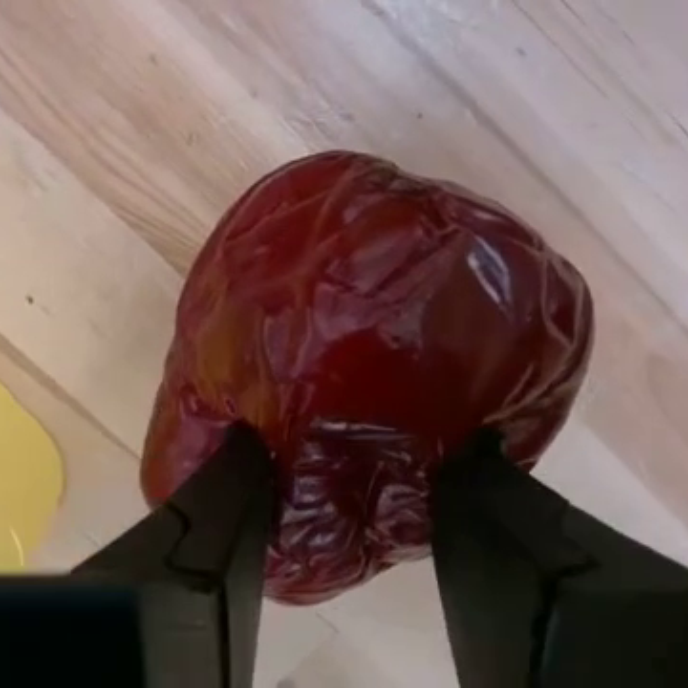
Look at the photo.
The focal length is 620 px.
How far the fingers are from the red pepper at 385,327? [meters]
The fingertips are 0.030 m from the red pepper at 385,327.
